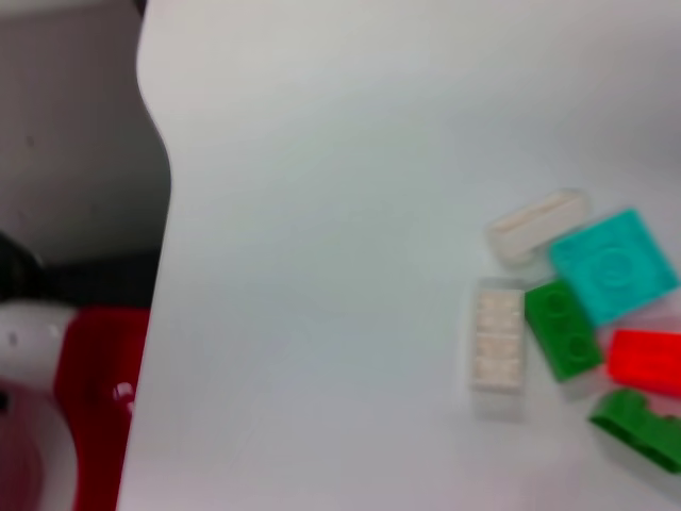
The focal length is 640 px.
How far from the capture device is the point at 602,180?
0.233 meters

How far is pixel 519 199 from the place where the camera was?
233 millimetres

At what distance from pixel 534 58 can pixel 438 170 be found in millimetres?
60

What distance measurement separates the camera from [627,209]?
0.752ft

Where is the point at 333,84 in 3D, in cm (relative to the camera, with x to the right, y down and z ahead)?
(-0.5, -6.8, 25.1)

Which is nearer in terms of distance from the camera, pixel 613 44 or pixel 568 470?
pixel 568 470

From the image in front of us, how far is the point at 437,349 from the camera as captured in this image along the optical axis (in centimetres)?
21.9

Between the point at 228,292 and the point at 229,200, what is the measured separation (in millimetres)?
35

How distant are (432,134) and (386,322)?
74 millimetres

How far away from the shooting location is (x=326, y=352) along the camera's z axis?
8.70 inches

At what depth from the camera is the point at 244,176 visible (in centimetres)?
24.3

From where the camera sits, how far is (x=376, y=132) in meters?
0.245

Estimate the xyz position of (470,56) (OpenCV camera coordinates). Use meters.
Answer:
(0.048, -0.078, 0.251)

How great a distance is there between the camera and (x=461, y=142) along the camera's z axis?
9.50 inches

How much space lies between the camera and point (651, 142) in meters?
0.236

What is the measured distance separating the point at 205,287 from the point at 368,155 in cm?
7.7

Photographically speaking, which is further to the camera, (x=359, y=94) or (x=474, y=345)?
(x=359, y=94)

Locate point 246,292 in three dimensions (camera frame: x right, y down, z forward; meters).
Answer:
(-0.036, 0.012, 0.229)

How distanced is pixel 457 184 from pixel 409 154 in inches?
0.84

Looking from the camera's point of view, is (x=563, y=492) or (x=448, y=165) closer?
(x=563, y=492)
